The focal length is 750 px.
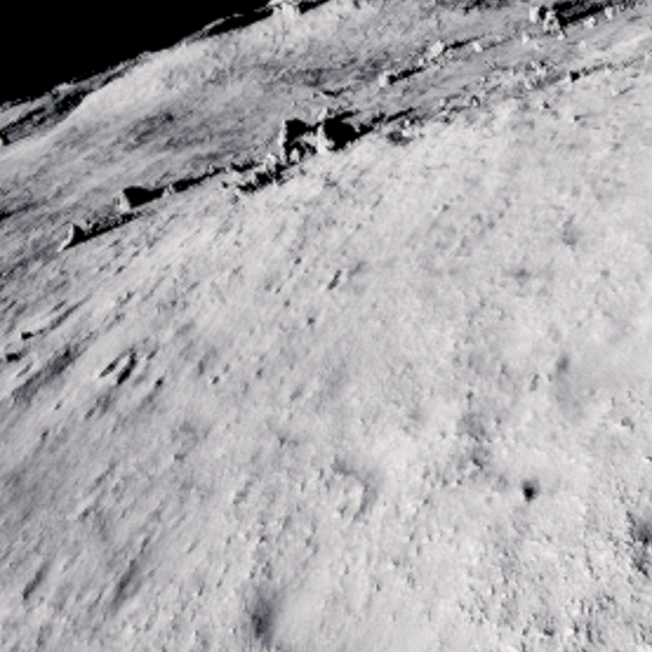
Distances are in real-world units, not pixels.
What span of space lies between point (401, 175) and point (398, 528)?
540 inches

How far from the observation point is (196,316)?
1798 cm

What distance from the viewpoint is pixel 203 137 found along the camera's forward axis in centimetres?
6519

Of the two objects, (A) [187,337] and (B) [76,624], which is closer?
(B) [76,624]

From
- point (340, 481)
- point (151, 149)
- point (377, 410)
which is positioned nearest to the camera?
point (340, 481)

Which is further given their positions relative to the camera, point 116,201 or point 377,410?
point 116,201

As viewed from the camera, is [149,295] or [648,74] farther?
[149,295]

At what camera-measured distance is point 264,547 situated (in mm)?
8843

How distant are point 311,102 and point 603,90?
4489 centimetres

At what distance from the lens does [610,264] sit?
33.0ft

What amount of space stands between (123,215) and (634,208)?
36.2 meters

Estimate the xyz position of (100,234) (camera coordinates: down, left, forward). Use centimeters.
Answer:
(-506, 1247, 4170)

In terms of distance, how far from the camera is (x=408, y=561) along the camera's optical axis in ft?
24.5

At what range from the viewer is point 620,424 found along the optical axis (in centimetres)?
747

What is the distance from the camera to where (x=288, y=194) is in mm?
26154

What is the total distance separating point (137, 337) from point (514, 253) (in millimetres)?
10365

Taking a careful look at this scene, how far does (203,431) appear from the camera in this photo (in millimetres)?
12290

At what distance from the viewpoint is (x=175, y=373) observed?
15.3 m

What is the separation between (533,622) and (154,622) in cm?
454

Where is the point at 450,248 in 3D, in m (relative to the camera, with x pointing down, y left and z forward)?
(-1.41, -2.26, 13.61)

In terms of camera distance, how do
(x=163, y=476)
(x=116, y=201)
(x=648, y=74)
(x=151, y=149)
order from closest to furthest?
(x=163, y=476), (x=648, y=74), (x=116, y=201), (x=151, y=149)

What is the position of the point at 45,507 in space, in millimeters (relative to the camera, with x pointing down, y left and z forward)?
(3018, 4668, 12618)

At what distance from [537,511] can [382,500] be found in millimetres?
1970
